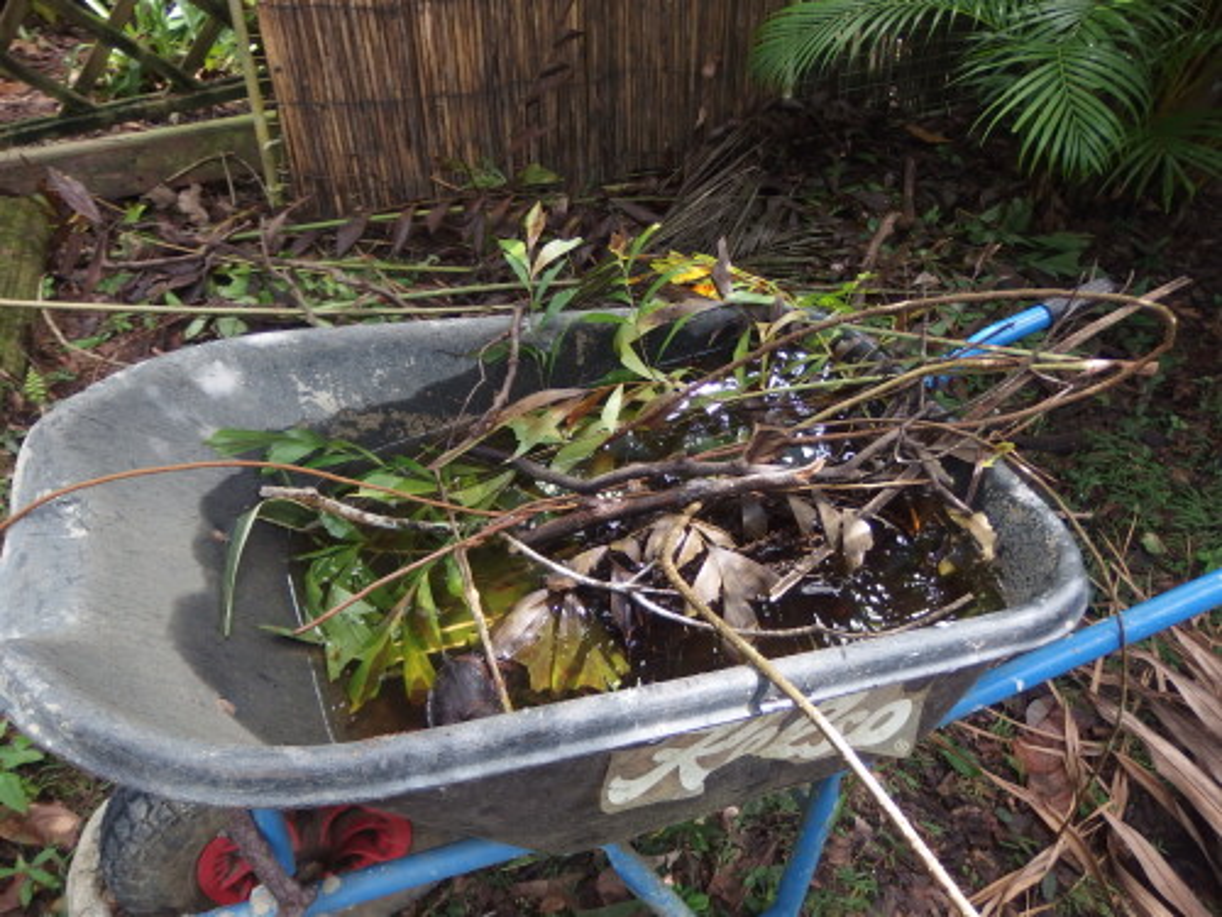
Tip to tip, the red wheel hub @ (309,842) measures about 20.8 cm.
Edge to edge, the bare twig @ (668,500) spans 1.3 cm.
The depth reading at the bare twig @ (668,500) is 100.1 cm.
